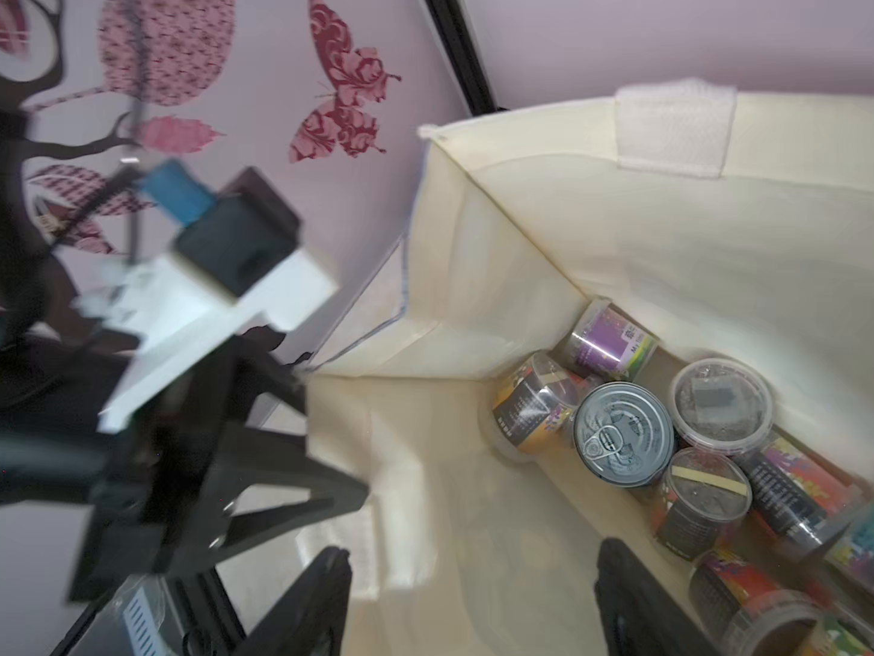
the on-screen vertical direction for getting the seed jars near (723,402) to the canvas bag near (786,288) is up
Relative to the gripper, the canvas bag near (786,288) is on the right.
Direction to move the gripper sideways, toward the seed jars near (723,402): right.
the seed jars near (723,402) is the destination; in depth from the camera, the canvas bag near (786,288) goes farther
